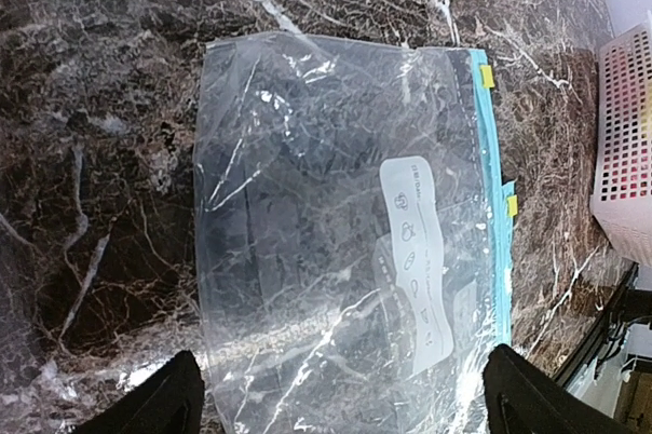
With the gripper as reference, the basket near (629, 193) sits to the right.
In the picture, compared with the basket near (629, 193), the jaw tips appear lower.
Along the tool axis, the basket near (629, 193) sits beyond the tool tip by 0.230 m.
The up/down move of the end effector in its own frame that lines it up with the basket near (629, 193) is 0.063 m down.
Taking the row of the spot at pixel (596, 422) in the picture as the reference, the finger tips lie above it.
